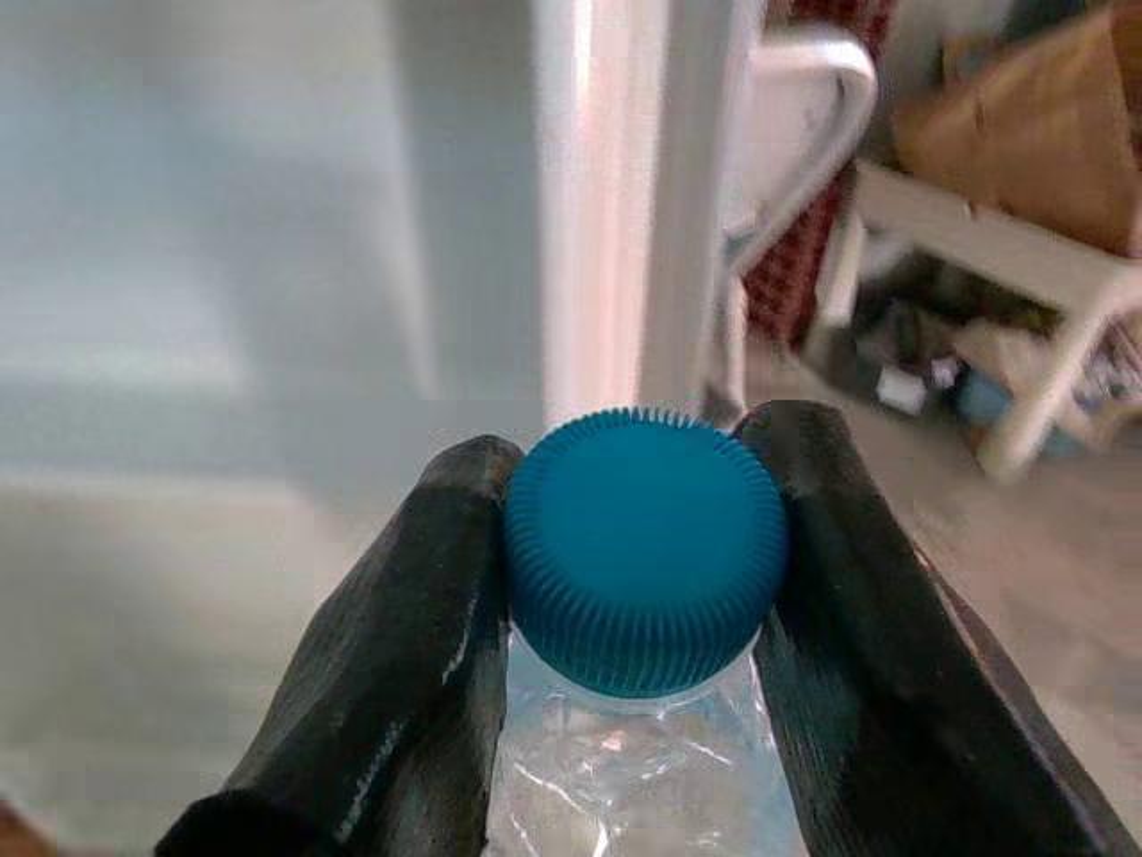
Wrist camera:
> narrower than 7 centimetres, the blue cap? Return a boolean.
True
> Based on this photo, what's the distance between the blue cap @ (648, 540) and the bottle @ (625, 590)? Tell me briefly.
Roughly 0.6 centimetres in a straight line.
